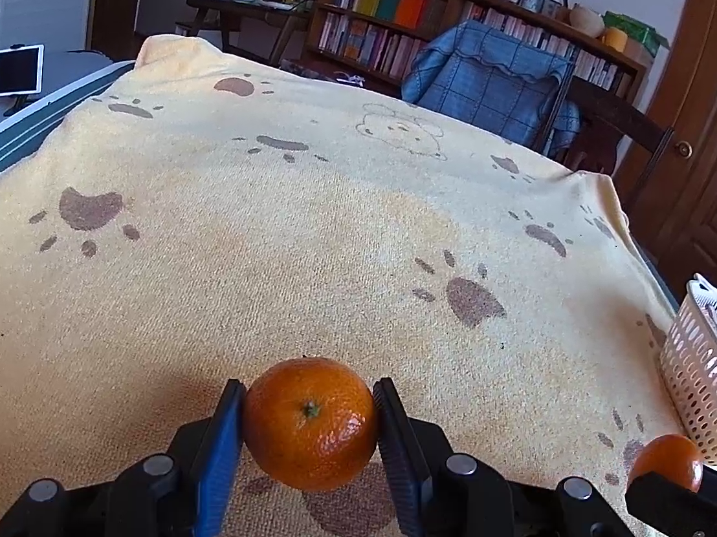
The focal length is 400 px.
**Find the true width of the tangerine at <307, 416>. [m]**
0.037m

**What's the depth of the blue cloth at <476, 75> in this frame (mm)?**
1168mm

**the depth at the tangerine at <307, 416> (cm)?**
9.8cm

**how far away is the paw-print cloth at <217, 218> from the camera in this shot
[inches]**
8.7in

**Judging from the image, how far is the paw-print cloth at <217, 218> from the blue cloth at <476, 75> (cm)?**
134.3cm

